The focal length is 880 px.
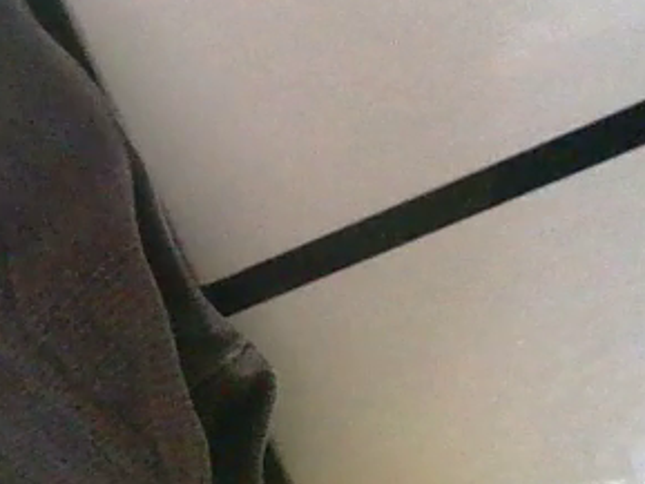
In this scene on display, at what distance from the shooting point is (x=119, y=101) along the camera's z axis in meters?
0.087

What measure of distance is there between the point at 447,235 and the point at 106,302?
0.035 meters

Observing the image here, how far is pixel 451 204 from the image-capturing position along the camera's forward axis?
0.089 m

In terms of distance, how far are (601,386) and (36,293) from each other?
0.058 metres

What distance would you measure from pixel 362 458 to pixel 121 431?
2.6 centimetres

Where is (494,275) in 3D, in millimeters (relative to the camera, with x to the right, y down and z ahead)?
(17, 3, 91)

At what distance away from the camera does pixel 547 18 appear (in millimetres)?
85

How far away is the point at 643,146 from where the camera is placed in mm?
88

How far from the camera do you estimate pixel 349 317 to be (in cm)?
9.2

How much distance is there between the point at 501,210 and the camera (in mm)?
89

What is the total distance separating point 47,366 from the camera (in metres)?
0.089

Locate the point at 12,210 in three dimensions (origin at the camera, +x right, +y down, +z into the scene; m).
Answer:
(-0.031, -0.003, 0.086)

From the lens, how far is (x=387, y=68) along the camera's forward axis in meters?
0.086

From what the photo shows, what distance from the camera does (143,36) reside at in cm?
8.6

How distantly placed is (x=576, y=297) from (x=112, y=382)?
0.154 feet

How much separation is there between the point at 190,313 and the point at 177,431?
0.012 meters

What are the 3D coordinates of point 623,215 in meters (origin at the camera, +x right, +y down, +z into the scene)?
(0.029, -0.003, 0.089)

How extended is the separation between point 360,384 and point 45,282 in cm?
3.4
